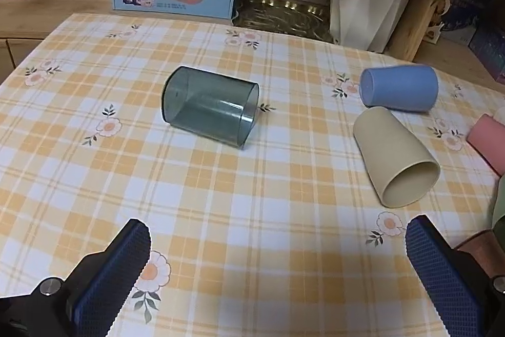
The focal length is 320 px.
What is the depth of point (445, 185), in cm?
36.4
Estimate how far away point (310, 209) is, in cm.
30.7
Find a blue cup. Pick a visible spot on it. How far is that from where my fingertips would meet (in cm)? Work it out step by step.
Where the fingertips would meet: at (276, 211), depth: about 13.1 cm
Blue cup: at (397, 87), depth: about 41.7 cm
Forward = object depth - fingertip depth = 41.7 - 13.1 = 28.6 cm
Right of the fingertips: about 16.8 cm
Down from the fingertips: about -9.2 cm
Total distance = sqrt(forward^2 + right^2 + down^2) = sqrt(28.6^2 + 16.8^2 + (-9.2)^2) = 34.4 cm
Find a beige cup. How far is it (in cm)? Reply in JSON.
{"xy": [402, 159], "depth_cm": 30.0}
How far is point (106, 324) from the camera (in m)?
0.07
